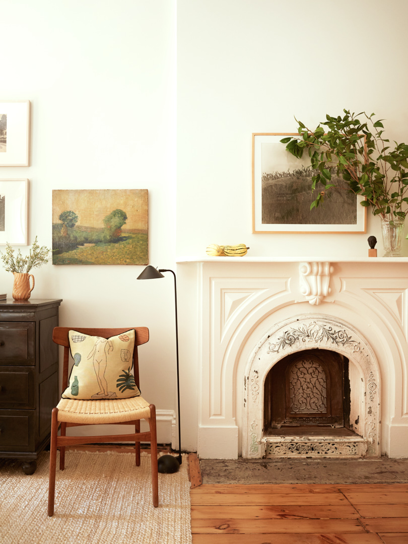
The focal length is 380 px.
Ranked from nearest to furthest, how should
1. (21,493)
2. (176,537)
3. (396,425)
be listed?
(176,537) < (21,493) < (396,425)

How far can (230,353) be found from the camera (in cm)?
254

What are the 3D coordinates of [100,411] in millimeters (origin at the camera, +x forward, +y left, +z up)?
(2020, 547, -739)

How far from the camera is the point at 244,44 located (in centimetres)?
262

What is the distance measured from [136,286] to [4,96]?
5.61 feet

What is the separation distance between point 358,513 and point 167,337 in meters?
1.53

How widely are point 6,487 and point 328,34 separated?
3.52 meters

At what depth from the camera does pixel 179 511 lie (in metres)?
1.94

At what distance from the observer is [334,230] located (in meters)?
2.62

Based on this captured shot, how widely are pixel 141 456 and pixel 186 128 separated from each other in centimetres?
226

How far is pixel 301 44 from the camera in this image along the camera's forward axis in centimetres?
263

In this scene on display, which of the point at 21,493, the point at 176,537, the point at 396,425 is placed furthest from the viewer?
the point at 396,425

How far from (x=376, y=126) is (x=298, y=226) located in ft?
2.64

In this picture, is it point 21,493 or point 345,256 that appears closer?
point 21,493

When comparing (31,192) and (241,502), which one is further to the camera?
(31,192)

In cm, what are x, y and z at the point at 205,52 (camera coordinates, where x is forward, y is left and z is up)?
(261, -1, 150)

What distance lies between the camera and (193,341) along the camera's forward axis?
268cm

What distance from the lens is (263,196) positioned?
2.62 metres

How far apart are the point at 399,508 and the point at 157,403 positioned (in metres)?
1.59

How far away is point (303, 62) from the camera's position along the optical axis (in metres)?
2.63

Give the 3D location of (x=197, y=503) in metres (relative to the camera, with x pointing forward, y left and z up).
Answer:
(2.01, 0.03, -1.23)

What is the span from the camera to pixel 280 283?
2.54 metres

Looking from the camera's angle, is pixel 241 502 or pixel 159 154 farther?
pixel 159 154
